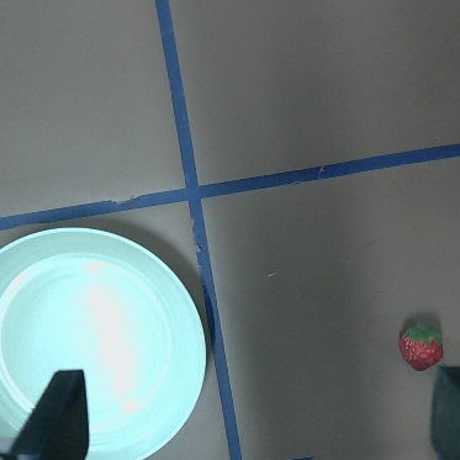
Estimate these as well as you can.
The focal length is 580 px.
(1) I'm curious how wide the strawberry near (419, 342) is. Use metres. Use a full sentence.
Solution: Side to side, the width of the strawberry near (419, 342) is about 0.032 m.
